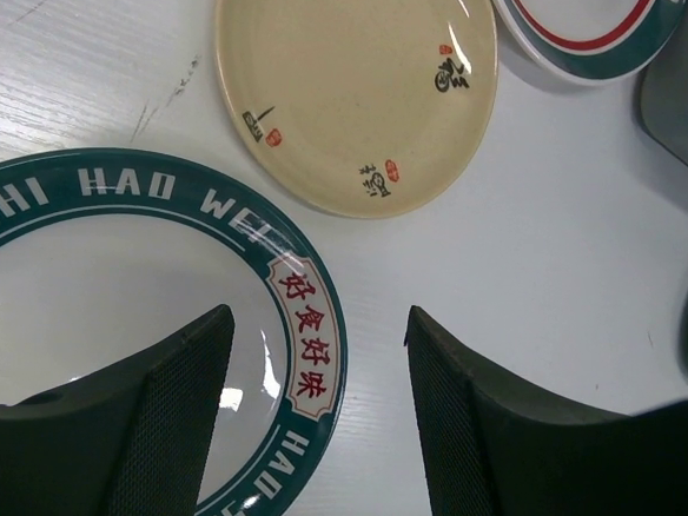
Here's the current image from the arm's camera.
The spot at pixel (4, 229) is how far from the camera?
6.5 in
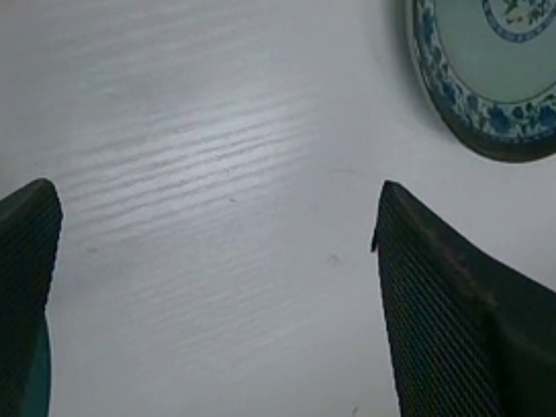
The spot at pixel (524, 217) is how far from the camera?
14.8 in
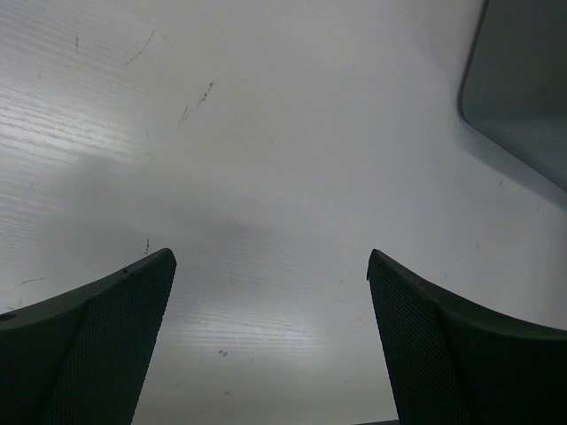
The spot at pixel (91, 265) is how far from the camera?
9.7 in
